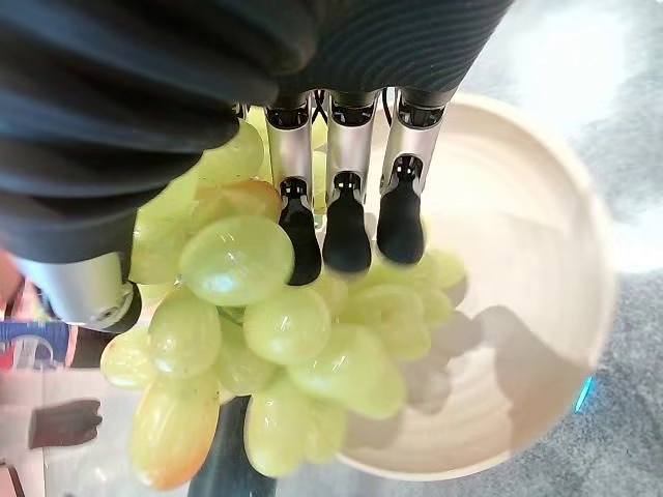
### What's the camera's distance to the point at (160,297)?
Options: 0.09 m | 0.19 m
0.09 m

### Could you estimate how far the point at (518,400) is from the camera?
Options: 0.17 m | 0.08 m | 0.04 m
0.17 m

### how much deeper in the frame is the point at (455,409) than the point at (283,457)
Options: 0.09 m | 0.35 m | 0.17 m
0.09 m

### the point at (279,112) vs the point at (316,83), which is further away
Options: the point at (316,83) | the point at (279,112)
the point at (279,112)

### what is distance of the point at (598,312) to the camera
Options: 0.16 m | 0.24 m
0.16 m

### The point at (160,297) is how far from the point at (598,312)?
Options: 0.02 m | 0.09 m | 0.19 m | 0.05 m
0.19 m

